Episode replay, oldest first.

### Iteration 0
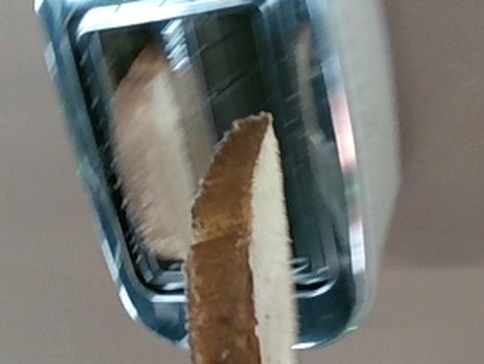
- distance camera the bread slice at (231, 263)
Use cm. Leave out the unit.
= 14.4
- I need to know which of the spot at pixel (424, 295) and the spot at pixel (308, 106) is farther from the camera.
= spot at pixel (424, 295)
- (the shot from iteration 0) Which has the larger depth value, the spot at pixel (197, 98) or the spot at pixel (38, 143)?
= spot at pixel (38, 143)
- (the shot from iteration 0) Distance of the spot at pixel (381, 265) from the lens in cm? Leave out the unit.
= 54.4

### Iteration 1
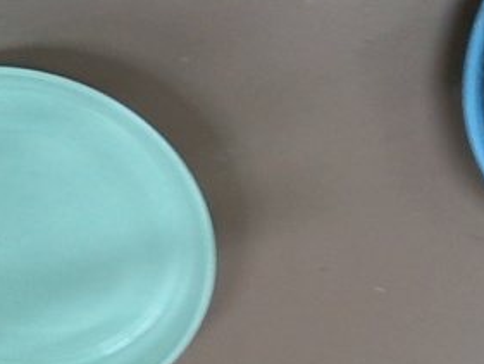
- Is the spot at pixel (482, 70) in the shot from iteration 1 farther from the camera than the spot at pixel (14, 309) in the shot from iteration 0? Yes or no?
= no
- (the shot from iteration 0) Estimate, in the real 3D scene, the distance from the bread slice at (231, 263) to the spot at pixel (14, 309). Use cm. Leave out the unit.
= 60.1

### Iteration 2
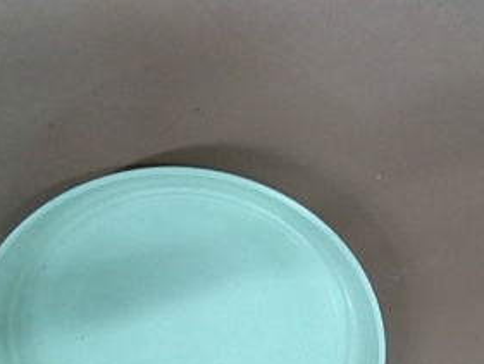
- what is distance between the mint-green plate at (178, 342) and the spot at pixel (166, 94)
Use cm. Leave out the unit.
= 12.7

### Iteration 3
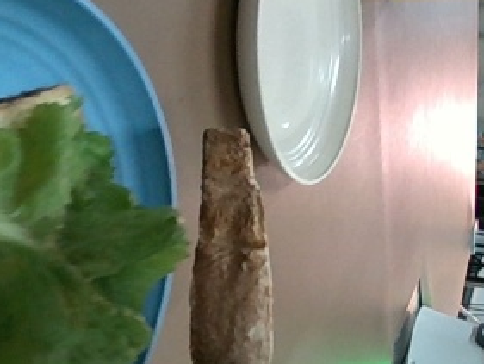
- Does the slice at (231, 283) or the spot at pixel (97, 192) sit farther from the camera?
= spot at pixel (97, 192)
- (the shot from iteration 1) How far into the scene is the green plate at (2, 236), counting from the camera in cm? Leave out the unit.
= 35.9
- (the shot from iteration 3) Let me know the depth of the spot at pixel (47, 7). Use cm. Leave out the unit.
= 24.2
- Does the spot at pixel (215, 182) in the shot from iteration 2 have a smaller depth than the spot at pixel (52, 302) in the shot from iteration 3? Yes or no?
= no
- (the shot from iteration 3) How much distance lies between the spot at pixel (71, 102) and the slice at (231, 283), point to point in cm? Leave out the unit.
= 13.9
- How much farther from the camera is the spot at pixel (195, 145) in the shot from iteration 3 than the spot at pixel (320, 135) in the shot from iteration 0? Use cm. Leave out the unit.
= 5.9
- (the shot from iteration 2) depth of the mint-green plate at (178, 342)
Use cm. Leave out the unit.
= 34.5
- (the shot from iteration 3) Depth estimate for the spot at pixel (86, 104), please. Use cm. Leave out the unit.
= 28.1
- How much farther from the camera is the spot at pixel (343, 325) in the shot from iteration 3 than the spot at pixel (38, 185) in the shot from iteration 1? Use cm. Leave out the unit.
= 31.8
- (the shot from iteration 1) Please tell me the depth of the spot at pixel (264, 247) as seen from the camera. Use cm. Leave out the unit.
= 37.8
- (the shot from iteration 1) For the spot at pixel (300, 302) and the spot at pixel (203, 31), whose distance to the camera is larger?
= spot at pixel (300, 302)
